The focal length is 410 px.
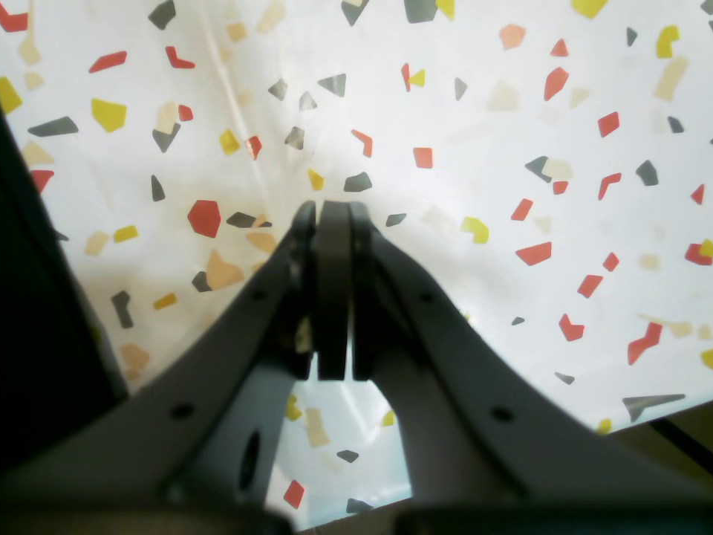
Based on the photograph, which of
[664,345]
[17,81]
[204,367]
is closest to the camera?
[204,367]

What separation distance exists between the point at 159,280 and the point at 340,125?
92 millimetres

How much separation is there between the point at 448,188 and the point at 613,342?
9.4cm

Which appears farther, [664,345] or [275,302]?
[664,345]

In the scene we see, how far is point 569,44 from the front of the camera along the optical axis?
0.507 ft

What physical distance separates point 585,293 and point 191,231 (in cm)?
15.9

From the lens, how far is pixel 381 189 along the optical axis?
0.16m

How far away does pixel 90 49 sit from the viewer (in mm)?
142

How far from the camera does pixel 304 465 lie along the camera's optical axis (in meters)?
0.17

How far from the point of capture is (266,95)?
0.15 metres

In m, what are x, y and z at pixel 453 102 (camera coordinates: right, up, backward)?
(0.036, 0.062, -0.154)

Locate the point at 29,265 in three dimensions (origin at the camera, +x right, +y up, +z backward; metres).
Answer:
(-0.127, 0.001, -0.152)

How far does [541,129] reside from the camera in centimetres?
15.8

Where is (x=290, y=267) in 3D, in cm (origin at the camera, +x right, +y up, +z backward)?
(-1.5, 0.0, -9.3)

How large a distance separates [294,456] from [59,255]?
4.83 inches

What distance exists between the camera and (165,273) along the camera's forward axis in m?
0.16

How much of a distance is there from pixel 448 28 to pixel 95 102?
133 millimetres

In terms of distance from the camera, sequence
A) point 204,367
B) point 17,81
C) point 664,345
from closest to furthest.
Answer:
point 204,367
point 17,81
point 664,345

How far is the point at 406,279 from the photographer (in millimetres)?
91

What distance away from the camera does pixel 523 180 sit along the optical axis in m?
0.16

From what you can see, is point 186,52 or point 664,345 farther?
point 664,345

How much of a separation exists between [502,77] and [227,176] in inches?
4.32
